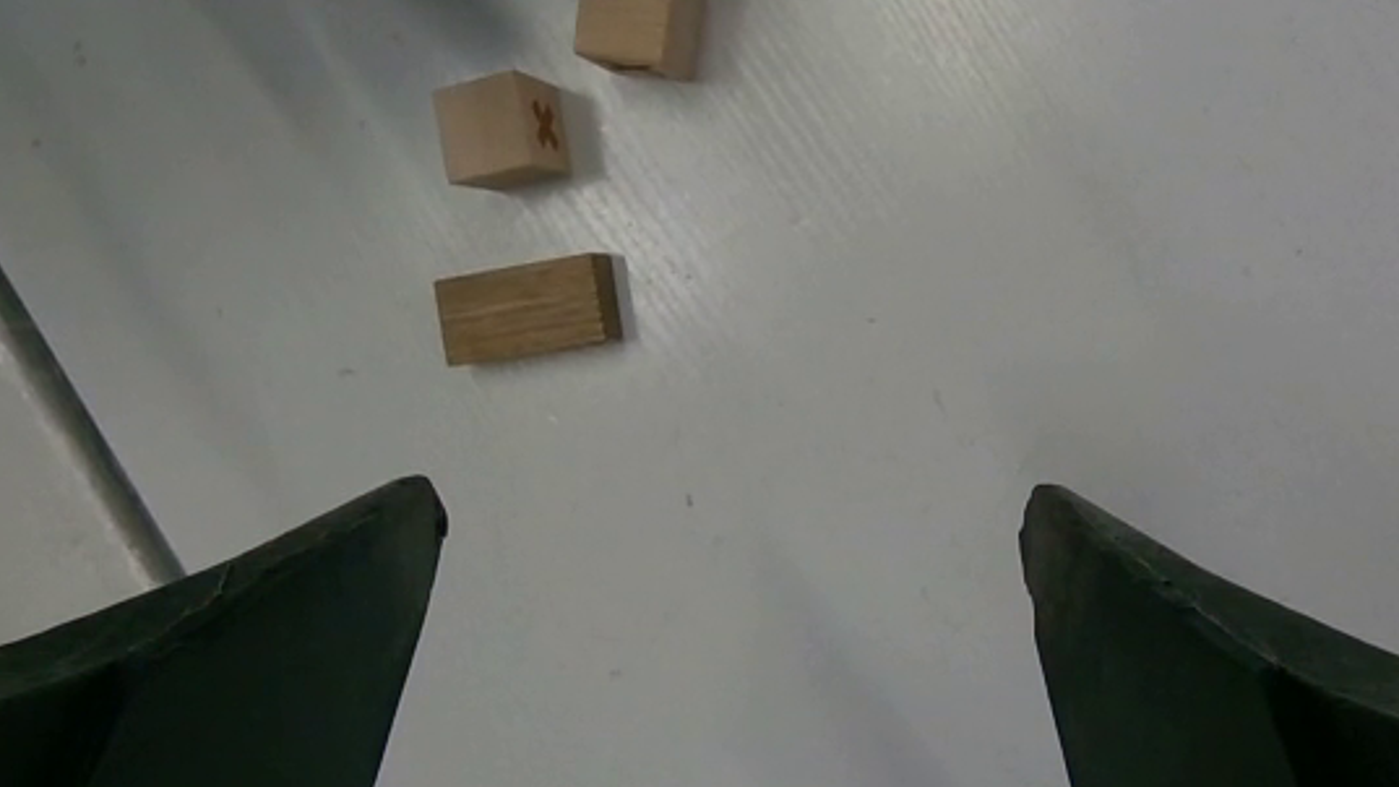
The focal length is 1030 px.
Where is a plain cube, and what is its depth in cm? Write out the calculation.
Location: (501, 121)
Edges: (441, 143), (561, 121)
Size in the image = √((561 − 441)² + (143 − 121)²) = 122 px
Physical size ≈ 3.9 cm
Depth = focal length × physical size / size in the image = 1030 × 3.9 / 122 = 32.9 cm
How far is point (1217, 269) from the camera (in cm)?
29.8
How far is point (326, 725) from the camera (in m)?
0.114
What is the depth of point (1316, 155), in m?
0.289
